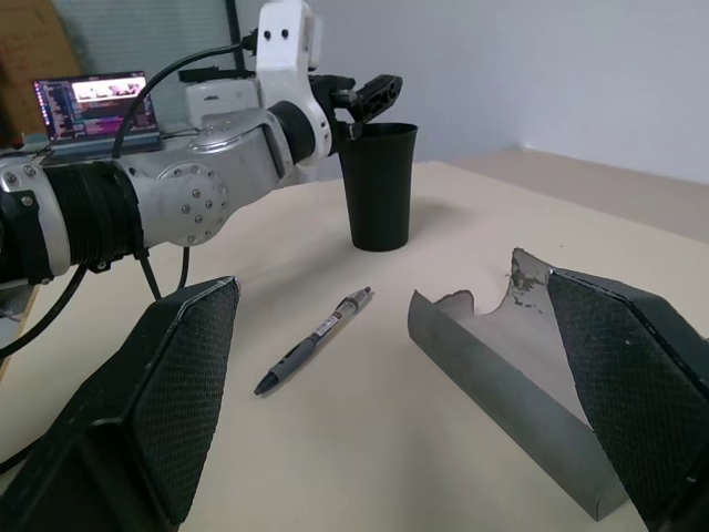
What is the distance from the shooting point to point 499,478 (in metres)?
0.204

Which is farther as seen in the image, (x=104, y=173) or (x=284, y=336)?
(x=284, y=336)

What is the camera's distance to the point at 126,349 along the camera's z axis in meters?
0.065

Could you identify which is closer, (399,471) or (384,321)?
(399,471)

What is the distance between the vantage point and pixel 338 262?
427 mm

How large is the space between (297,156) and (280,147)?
0.025 metres

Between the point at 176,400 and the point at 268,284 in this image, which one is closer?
the point at 176,400

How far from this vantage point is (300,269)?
416 millimetres

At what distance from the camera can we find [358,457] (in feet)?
0.726

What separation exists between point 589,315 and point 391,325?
245 millimetres

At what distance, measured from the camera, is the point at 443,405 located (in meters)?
0.250

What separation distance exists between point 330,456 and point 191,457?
167 mm

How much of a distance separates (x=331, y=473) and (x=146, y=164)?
201 millimetres

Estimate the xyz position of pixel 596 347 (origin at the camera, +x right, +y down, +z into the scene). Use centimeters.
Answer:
(4.5, 1.5, 8.0)

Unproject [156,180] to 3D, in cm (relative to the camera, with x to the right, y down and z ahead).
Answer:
(-11.3, -4.9, 25.5)

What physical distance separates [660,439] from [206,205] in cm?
26.3

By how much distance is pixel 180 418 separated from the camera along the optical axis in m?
0.067

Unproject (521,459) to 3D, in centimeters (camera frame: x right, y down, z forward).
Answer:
(8.3, 9.6, 21.3)

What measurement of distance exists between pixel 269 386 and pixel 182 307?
20.5 cm

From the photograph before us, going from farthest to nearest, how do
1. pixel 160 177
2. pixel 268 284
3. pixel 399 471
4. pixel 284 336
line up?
1. pixel 268 284
2. pixel 284 336
3. pixel 160 177
4. pixel 399 471

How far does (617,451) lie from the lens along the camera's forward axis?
0.074m

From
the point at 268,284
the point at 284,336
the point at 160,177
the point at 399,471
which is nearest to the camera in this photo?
the point at 399,471

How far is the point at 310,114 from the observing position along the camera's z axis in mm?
335
